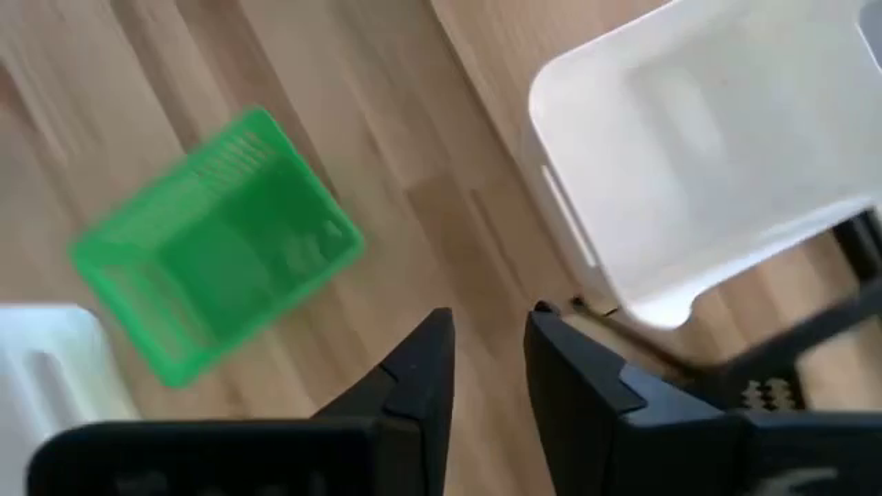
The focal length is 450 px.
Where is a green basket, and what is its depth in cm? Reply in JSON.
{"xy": [230, 239], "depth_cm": 33.1}
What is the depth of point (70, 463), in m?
0.035
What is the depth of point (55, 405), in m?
0.277
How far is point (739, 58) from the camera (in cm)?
29.1
